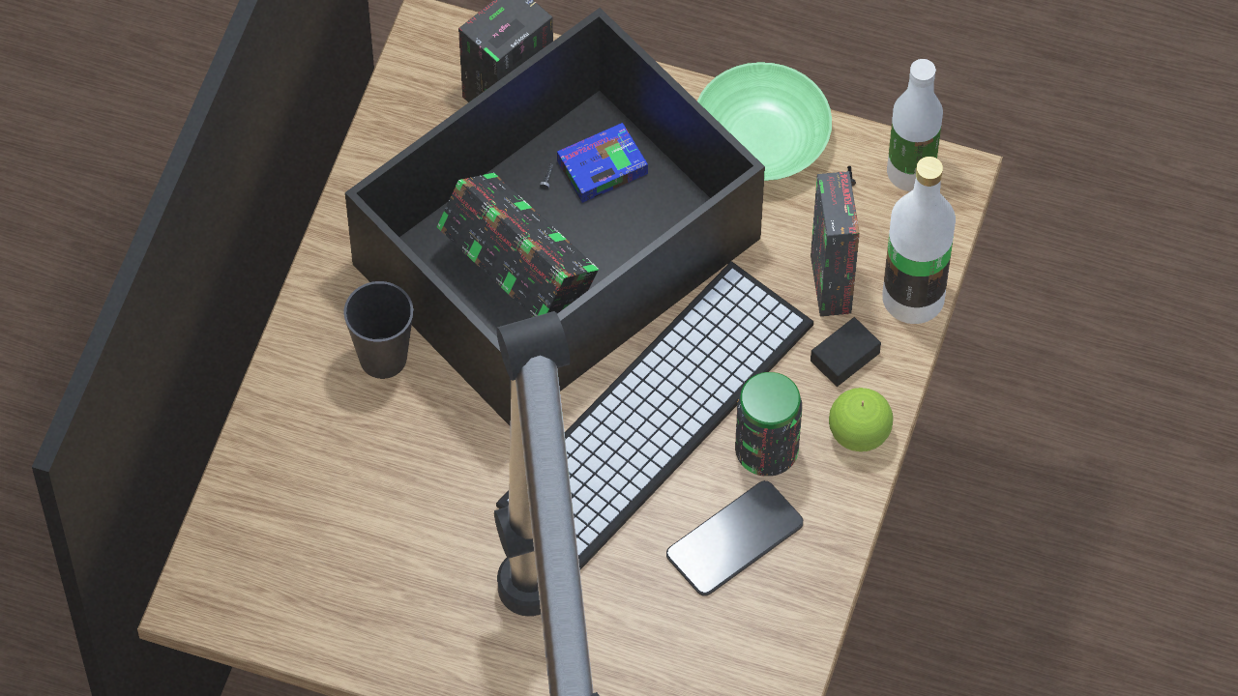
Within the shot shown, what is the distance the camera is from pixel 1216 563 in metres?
5.806

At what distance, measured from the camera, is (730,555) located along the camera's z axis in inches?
194.91

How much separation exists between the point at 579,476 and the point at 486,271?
277 mm

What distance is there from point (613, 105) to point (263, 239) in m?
0.466

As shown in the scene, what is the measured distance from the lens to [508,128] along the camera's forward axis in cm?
516.4

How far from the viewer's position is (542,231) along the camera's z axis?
5.046 m

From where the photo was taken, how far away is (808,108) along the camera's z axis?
523.6 cm

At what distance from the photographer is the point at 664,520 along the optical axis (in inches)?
196.14

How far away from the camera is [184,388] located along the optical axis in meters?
5.053

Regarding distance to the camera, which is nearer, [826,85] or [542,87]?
[542,87]

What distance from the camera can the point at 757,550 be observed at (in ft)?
16.253

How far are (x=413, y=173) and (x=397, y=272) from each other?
0.420 feet

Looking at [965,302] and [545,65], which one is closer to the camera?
[545,65]

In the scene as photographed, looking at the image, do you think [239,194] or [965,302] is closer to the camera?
[239,194]

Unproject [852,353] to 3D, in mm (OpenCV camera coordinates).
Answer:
(280, 6, 5059)

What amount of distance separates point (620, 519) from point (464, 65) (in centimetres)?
62.4

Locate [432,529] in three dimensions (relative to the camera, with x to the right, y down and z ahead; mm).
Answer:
(-219, 214, 4976)
